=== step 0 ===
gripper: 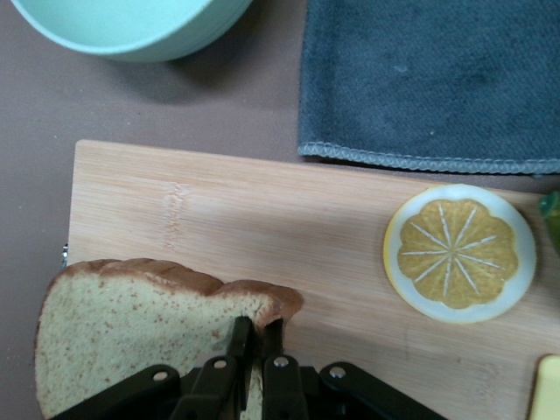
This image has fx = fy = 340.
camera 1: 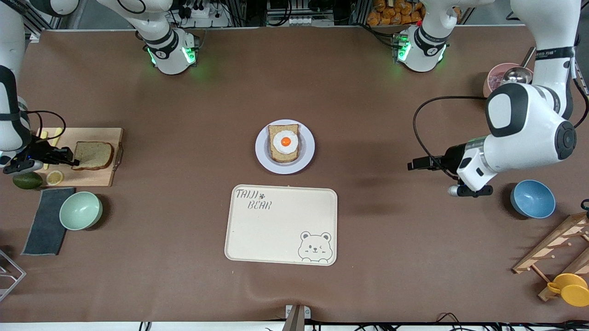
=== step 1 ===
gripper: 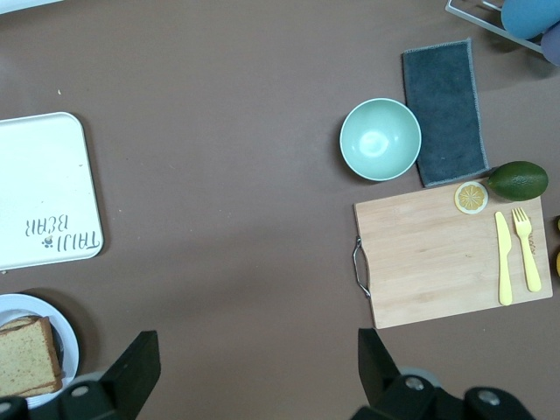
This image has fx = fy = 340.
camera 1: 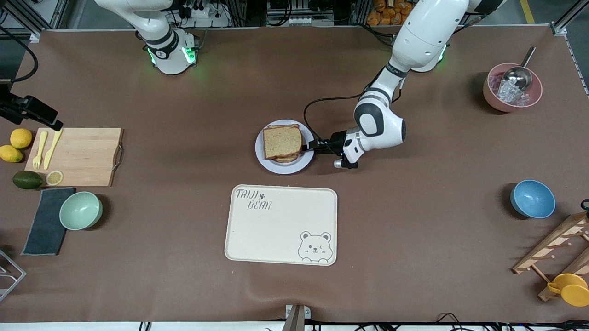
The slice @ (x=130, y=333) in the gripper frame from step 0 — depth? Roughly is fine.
7 inches

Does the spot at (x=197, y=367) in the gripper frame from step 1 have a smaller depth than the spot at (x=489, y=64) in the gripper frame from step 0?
no

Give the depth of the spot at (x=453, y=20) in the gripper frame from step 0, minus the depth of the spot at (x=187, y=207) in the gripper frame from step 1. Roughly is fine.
-18 inches

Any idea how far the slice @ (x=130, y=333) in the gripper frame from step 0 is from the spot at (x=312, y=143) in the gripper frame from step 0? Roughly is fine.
5 inches

